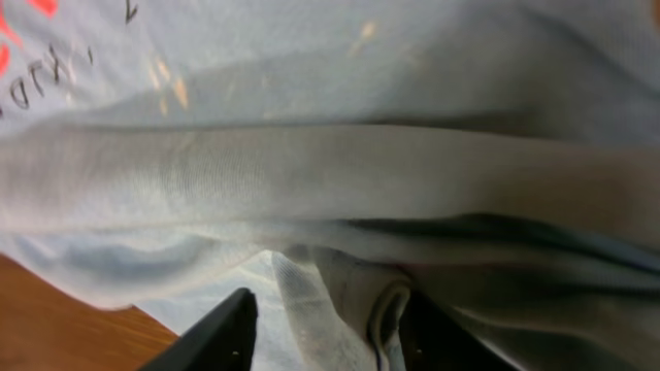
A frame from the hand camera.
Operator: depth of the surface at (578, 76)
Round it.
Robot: That's 8 centimeters.
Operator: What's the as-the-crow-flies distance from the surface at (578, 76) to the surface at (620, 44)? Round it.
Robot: 1 centimeter
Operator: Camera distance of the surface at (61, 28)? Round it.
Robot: About 15 centimeters.
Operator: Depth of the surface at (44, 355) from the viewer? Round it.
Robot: I'd estimate 25 centimeters.
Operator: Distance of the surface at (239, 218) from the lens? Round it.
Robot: It's about 11 centimeters away.
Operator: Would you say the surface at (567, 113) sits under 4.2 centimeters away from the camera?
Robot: No
